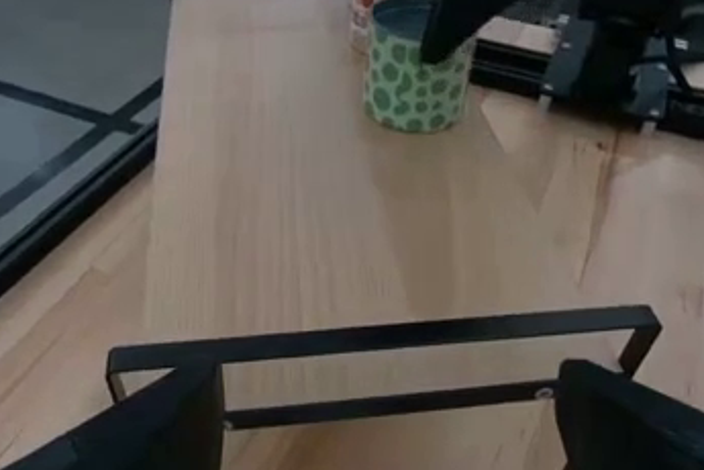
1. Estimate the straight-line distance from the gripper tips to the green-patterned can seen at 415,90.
Around 30.2 centimetres
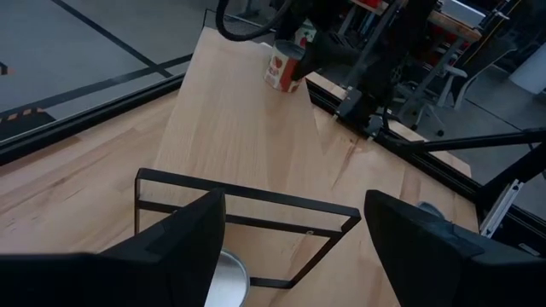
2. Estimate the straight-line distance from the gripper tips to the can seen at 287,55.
Around 34.7 centimetres
